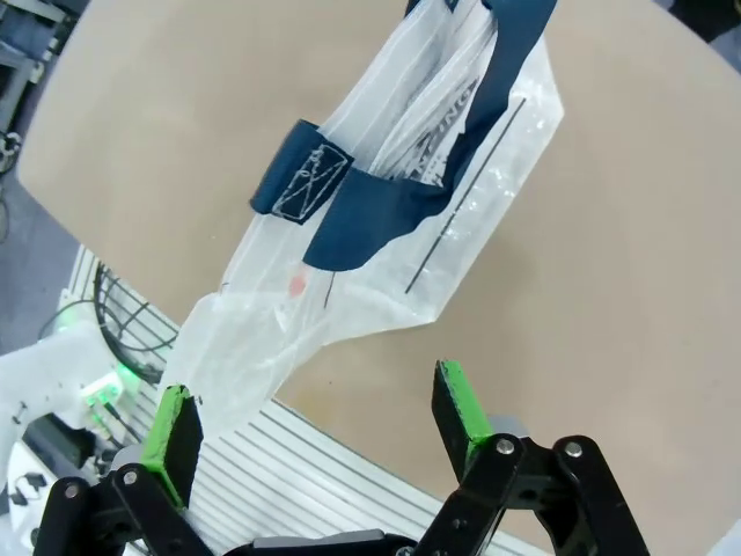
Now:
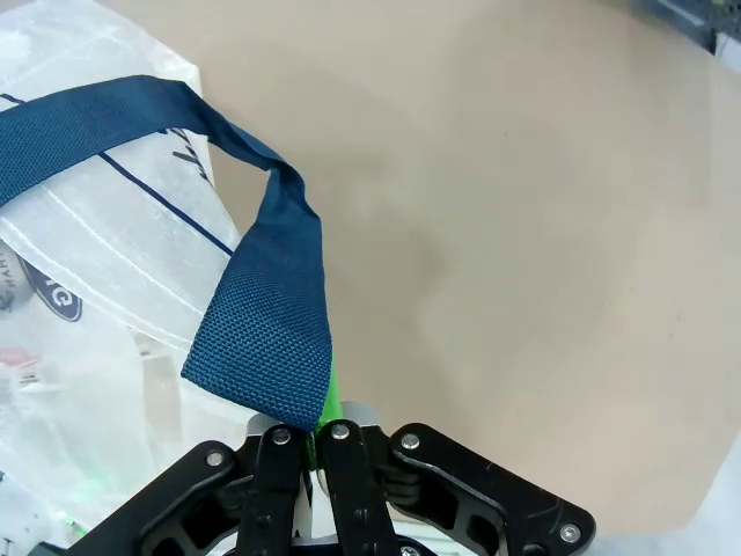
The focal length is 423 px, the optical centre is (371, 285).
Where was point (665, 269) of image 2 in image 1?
[725, 322]
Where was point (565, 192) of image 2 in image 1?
[660, 224]
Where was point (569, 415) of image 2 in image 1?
[605, 429]
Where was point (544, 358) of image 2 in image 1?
[601, 368]
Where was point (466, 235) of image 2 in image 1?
[566, 234]
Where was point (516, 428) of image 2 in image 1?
[557, 425]
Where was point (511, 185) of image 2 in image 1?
[616, 203]
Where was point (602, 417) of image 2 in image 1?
[633, 442]
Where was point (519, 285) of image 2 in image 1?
[599, 293]
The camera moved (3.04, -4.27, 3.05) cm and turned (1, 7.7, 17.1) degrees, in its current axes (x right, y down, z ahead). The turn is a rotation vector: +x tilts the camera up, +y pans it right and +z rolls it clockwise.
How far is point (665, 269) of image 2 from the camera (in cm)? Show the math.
Match in image 1: (725, 322)
Lens distortion: too large to triangulate
Estimated depth ≈ 34.0 cm
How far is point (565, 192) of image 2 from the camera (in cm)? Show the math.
Match in image 1: (660, 224)
Lens distortion: too large to triangulate
Estimated depth ≈ 34.1 cm
